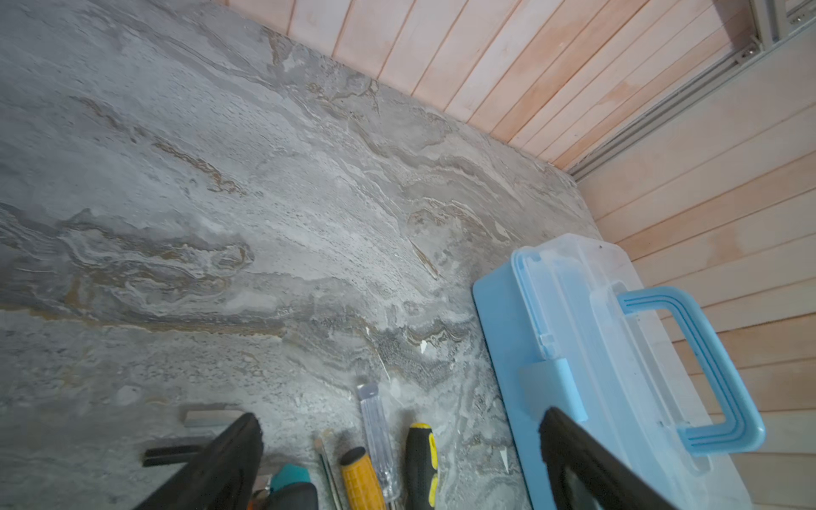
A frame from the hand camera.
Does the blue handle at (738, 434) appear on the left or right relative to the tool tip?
right
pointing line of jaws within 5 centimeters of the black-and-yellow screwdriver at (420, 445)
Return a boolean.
false
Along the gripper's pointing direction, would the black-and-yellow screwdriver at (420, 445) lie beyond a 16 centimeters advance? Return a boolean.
false
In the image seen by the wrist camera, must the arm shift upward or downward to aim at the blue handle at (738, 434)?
down
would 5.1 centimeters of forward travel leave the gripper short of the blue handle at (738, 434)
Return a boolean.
true
